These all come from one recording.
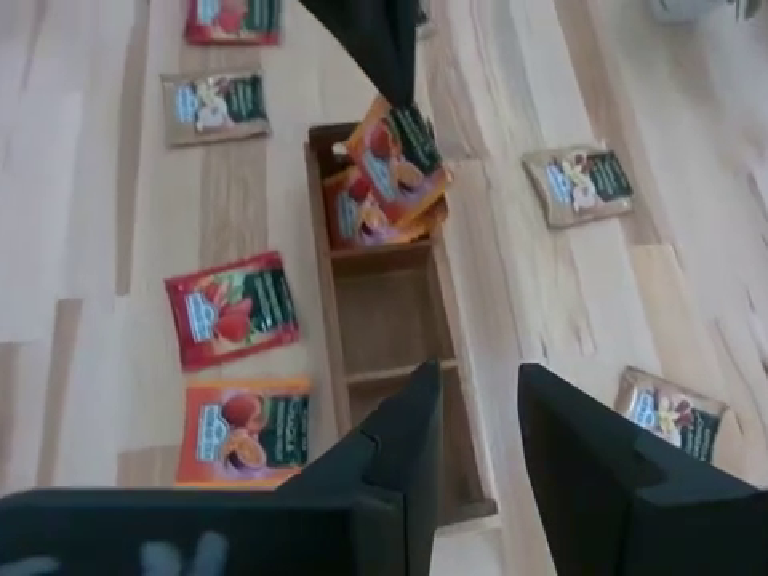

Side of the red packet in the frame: left.
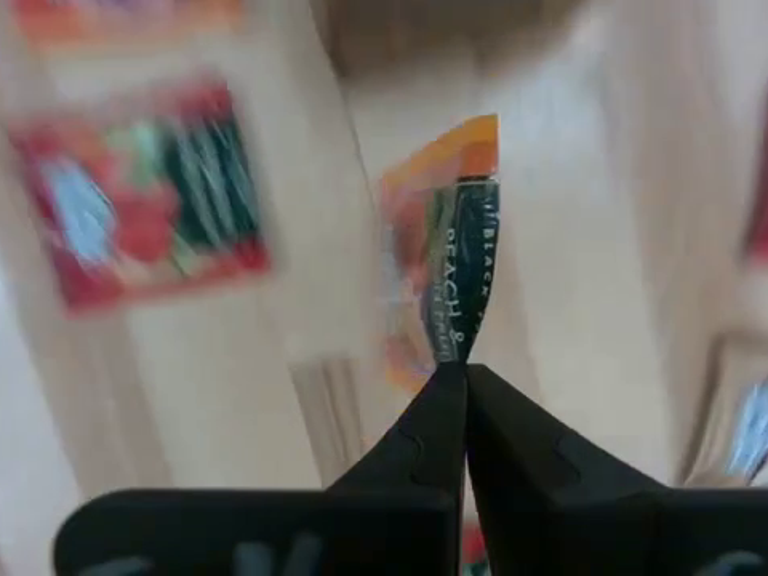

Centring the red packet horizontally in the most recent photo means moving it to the right.
